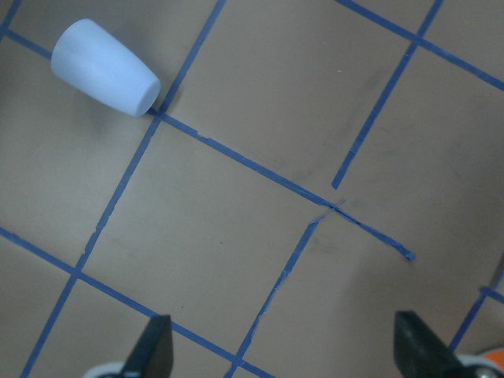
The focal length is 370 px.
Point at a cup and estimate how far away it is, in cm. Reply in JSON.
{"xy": [90, 59], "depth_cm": 40.7}
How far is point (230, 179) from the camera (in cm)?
47.9
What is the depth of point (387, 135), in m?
0.468
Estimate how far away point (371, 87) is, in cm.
46.6
